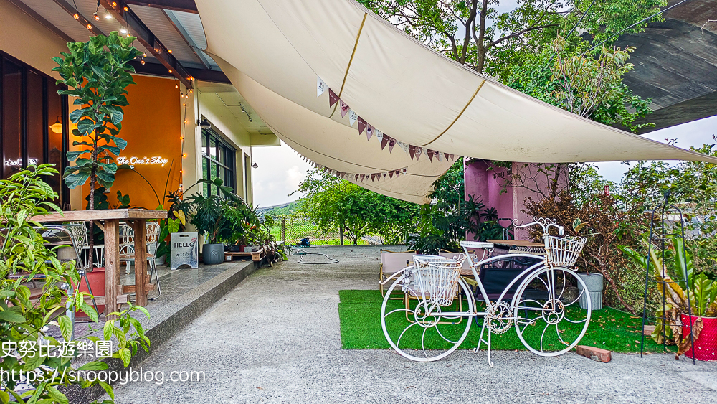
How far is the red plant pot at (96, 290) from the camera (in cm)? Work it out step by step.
Edge pixels: (94, 267), (88, 320)
Physical span ≈ 37.2 cm
Span in pixels = √((94 - 88)² + (320 - 267)²) = 53 px
Focal length ≈ 410 px
Distance = focal length × physical span / span in pixels = 410 × 37.2 / 53 = 287.8 cm
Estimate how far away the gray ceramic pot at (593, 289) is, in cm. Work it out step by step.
Edge pixels: (592, 272), (592, 310)
Physical span ≈ 36.2 cm
Span in pixels = 310 - 272 = 38 px
Distance = focal length × physical span / span in pixels = 410 × 36.2 / 38 = 390.6 cm
